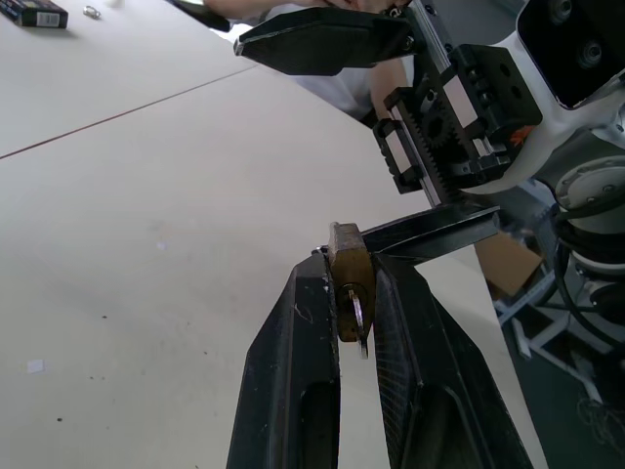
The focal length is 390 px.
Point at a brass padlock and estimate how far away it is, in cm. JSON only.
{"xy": [347, 279], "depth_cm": 9.3}
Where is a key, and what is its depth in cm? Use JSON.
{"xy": [359, 314], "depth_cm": 8.8}
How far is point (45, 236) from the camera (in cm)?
19.5
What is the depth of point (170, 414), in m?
0.161
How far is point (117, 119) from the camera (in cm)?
30.2
